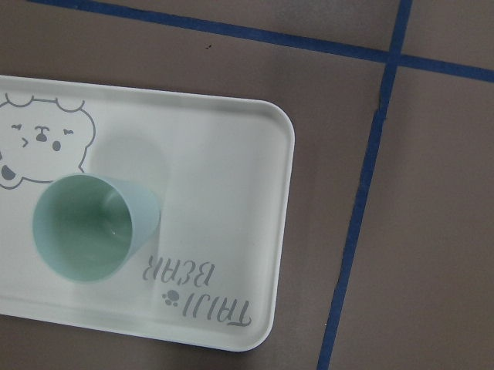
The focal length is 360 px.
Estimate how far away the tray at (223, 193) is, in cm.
32.9
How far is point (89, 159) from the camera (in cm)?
33.0
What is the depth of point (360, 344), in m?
0.317
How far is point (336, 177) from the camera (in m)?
0.312
